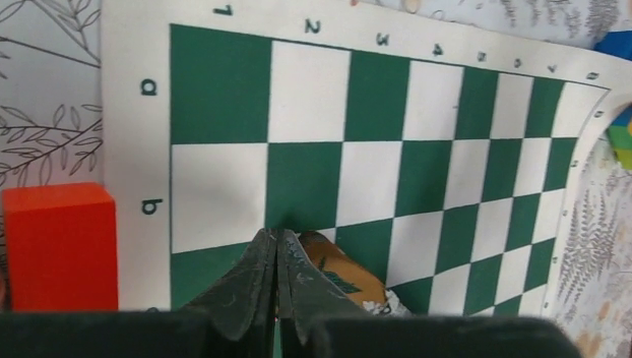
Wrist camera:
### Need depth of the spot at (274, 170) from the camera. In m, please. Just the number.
0.165

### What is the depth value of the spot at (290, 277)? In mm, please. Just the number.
99

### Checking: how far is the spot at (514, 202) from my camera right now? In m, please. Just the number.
0.287

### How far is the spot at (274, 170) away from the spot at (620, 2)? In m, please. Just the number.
0.306

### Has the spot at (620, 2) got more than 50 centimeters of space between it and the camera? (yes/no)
No

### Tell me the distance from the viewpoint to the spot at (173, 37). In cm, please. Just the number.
13.2

